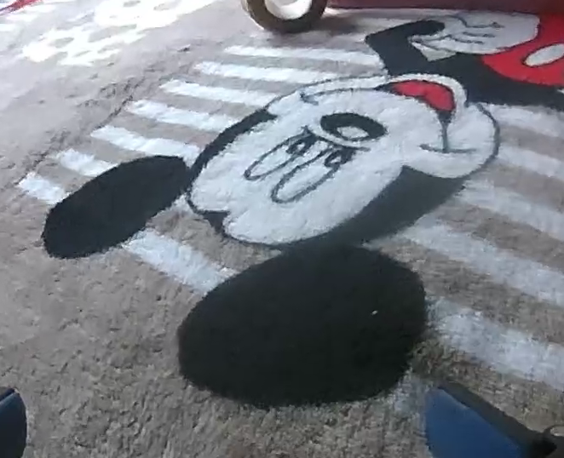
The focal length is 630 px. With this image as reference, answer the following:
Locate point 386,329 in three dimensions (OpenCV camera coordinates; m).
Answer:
(0.027, 0.025, 0.160)

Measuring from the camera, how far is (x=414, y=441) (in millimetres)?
133

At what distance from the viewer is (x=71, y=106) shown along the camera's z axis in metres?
0.333

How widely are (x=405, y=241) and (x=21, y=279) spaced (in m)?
0.137

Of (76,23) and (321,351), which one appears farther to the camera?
(76,23)

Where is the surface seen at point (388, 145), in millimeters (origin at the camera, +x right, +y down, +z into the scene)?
(38, -30, 223)

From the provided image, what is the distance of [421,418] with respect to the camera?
5.37 inches

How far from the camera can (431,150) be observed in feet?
0.706

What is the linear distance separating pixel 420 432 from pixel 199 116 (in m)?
0.191

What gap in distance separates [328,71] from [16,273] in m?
0.162

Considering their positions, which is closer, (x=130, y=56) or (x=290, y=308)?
(x=290, y=308)

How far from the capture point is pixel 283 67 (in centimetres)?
30.4

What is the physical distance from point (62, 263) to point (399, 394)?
0.135 metres

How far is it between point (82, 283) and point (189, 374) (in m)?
0.064

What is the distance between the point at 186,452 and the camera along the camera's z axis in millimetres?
147

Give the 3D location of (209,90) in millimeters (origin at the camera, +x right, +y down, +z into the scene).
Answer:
(-35, -68, 307)

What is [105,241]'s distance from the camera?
0.734 feet

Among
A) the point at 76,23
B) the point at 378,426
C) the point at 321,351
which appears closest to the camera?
the point at 378,426

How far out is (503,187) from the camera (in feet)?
0.626

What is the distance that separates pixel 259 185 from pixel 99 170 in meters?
0.087

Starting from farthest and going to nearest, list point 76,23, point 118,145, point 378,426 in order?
point 76,23 > point 118,145 > point 378,426

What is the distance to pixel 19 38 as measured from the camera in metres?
0.499
